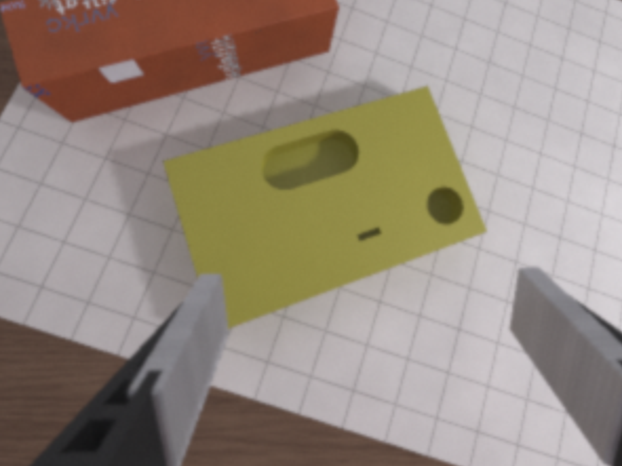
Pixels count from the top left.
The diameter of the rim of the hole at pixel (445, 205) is 2.5 centimetres.
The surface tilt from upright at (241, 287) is 90 deg.
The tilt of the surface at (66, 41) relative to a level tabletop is 0 deg.
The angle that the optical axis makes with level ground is 83 deg.
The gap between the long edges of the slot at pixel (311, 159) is 2.9 centimetres.
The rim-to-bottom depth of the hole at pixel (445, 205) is 1.7 centimetres.
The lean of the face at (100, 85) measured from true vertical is 0 deg.
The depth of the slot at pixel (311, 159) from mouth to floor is 1.8 centimetres.
